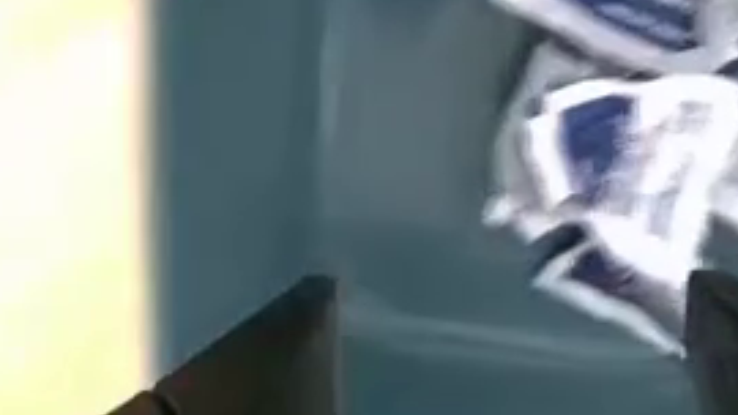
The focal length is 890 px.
What distance separates point (586, 53) from the camera, in m? A rough figure will do. Format: JSON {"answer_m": 0.18}
What distance separates point (731, 318) from the camera, in m? A rough figure will do. Format: JSON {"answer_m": 0.09}
What distance separates point (427, 219) from the camera, in m? A rough figure will do. Format: JSON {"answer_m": 0.22}
What distance separates point (39, 279) from the camera, in m? A rough figure will do. Format: JSON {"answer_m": 0.24}
What distance separates point (351, 107) from the camera, in m? A rough figure will do. Format: JSON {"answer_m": 0.21}
